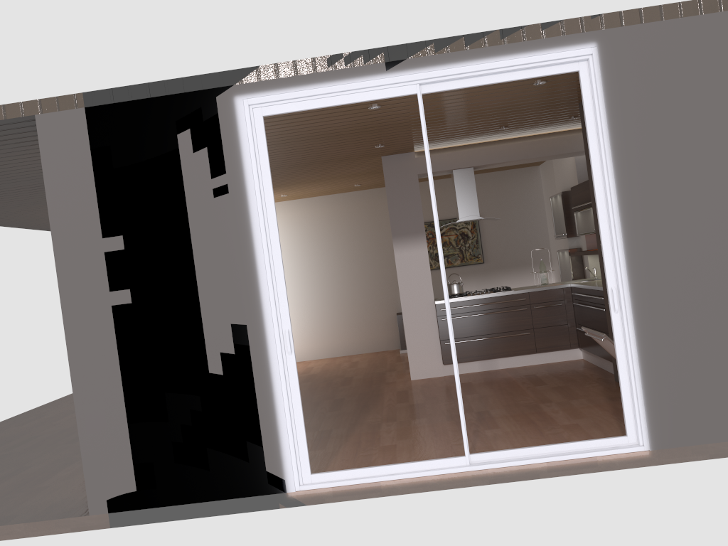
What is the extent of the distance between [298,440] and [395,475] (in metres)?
0.68

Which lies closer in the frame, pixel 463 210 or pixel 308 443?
pixel 308 443

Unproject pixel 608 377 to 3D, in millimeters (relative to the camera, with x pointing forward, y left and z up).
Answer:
(6265, -2434, -1042)

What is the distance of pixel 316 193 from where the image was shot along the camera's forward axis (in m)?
10.1

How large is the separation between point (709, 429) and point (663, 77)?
88.4 inches

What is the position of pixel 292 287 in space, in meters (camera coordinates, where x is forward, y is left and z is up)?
(10.56, 1.20, -0.24)

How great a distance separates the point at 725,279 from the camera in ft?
13.1

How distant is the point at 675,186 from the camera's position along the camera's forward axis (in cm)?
400

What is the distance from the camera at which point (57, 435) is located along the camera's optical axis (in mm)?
7065

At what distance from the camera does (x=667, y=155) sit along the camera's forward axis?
4.00 m

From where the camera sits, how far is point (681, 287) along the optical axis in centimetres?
400

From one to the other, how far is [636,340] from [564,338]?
11.2 ft

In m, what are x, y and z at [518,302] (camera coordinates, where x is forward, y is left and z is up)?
(7.39, -1.81, -0.35)

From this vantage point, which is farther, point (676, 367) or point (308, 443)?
point (308, 443)

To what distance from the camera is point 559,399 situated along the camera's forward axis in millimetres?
5646

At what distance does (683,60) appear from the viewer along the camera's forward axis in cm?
399

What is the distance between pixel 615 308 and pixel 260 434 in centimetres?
245

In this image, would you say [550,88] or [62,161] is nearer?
[62,161]

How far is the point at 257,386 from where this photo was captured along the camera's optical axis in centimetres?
415

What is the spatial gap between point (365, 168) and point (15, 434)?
5.36 metres

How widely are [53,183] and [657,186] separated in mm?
3938

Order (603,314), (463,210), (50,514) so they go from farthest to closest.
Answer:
(463,210) > (603,314) > (50,514)

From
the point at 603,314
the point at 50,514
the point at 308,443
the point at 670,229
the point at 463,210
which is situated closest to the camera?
the point at 670,229
